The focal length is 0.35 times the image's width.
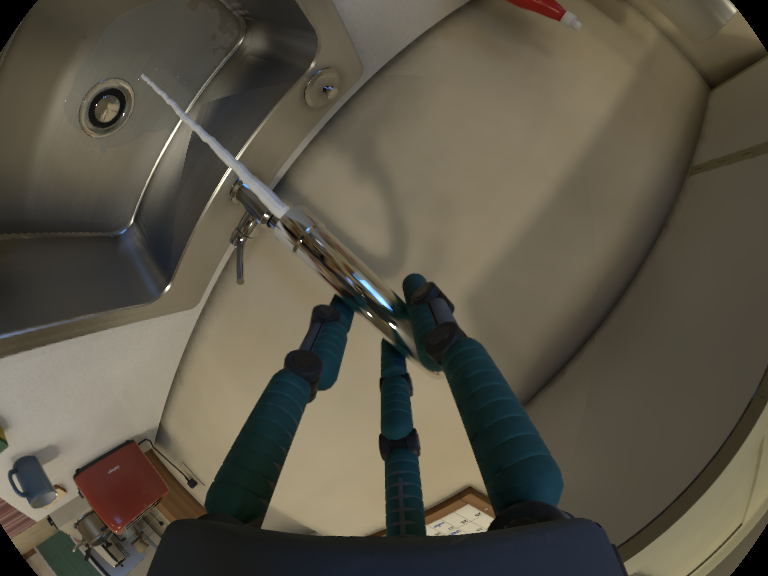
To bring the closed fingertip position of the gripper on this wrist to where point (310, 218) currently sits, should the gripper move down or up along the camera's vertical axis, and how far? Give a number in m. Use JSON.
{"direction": "up", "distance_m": 0.058}

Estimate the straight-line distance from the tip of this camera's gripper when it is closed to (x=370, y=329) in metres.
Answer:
0.269

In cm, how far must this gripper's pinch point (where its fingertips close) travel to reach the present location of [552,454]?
30.4

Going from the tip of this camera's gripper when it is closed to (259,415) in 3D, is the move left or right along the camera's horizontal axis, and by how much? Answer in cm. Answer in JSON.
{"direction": "left", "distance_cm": 3.7}

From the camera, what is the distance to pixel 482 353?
3.00 inches

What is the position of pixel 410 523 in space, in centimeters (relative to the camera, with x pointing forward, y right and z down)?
(7.4, 1.0, 8.8)

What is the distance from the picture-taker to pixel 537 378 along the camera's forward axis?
0.385m

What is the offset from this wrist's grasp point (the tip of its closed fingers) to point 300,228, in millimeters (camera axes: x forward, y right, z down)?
(-27, -45, -51)

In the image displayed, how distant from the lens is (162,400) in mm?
541

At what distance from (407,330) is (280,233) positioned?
8.9cm

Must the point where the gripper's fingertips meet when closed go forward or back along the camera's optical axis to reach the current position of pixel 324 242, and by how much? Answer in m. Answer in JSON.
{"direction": "back", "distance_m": 0.025}

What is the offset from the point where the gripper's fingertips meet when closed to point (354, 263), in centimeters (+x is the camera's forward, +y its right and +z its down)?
(-2.5, -1.6, -3.2)

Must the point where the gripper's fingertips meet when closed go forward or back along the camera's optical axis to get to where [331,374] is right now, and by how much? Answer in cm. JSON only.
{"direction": "back", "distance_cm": 6.6}

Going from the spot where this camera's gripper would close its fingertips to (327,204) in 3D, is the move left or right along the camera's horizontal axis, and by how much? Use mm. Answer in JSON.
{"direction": "left", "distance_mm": 92}

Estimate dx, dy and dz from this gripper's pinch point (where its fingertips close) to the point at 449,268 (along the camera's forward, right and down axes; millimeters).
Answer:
(230, 98, -48)

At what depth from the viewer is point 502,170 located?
363mm

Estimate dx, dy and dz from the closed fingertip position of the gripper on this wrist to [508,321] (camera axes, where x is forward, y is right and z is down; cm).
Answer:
(22.1, 19.2, 3.3)

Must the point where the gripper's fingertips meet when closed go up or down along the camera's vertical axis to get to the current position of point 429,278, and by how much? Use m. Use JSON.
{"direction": "up", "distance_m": 0.033}
